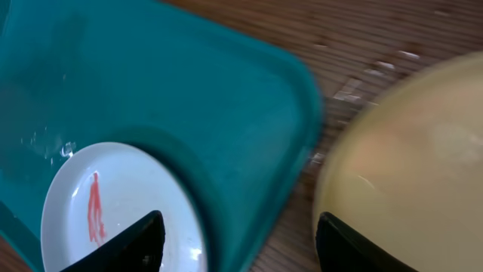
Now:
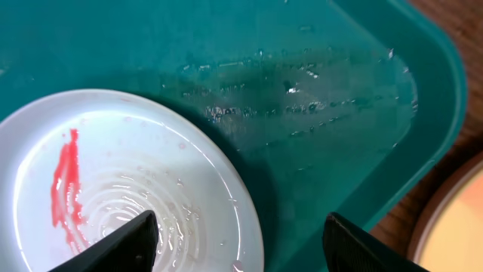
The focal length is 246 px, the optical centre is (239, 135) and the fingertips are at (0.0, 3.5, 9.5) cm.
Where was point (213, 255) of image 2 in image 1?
[184, 250]
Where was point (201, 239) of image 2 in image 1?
[174, 239]
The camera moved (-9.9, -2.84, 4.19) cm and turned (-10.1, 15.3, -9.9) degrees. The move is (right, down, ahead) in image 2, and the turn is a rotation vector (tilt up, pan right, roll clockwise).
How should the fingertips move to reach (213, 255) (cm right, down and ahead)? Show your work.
In image 1: (184, 250)
Lens distortion: small
Corrected for the turn = (184, 250) rotated by (10.1, -15.3, 9.9) degrees = (98, 193)
Parallax in x = 98 - 213 = -115 px
Pixels from centre = 98 - 239 = -141 px
Depth = (focal length × move right - pixels from centre × move ahead) / parallax = (246 × (-9.9) - (-141) × 4.19) / (-115) = (-2435.4 - (-590.79)) / (-115) = -1844.61 / (-115) = 16.0 cm
Right of the camera = (x - centre x) × depth / focal length = (213 - 239) × 16.0 / 246 = -1.7 cm
Down from the camera = (y - centre y) × depth / focal length = (255 - 135) × 16.0 / 246 = 7.8 cm
Offset = (right, down, depth) - fingertips = (-1.7, 7.8, 16.0) - (0.0, 3.5, 9.5) = (-1.7, 4.3, 6.5) cm
Between the fingers? no
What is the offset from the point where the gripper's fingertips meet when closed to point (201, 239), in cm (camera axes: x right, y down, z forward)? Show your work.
In image 1: (174, 239)
Lens distortion: small
Corrected for the turn = (174, 239) rotated by (10.1, -15.3, 9.9) degrees = (88, 181)
Parallax in x = 88 - 201 = -113 px
Pixels from centre = 88 - 239 = -151 px
Depth = (focal length × move right - pixels from centre × move ahead) / parallax = (246 × (-9.9) - (-151) × 4.19) / (-113) = (-2435.4 - (-632.69)) / (-113) = -1802.71 / (-113) = 16.0 cm
Right of the camera = (x - centre x) × depth / focal length = (201 - 239) × 16.0 / 246 = -2.5 cm
Down from the camera = (y - centre y) × depth / focal length = (239 - 135) × 16.0 / 246 = 6.8 cm
Offset = (right, down, depth) - fingertips = (-2.5, 6.8, 16.0) - (0.0, 3.5, 9.5) = (-2.5, 3.3, 6.5) cm
Between the fingers? no
